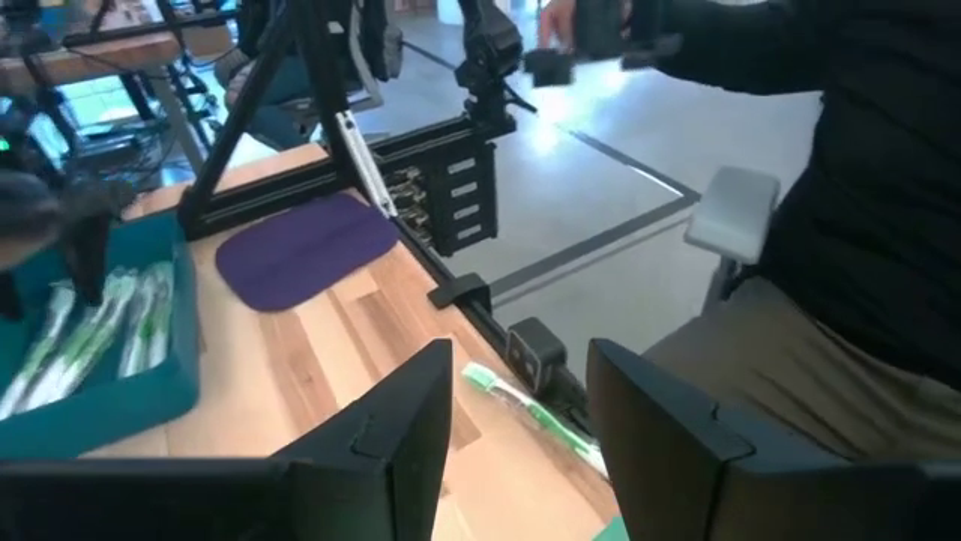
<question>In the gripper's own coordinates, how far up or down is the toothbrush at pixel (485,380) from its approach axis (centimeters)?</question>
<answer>Just 16.9cm down.</answer>
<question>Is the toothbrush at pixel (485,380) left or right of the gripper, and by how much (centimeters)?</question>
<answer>For the toothbrush at pixel (485,380): 0.9cm to the left.</answer>
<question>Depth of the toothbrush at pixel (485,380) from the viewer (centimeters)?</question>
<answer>It's 41.2cm away.</answer>
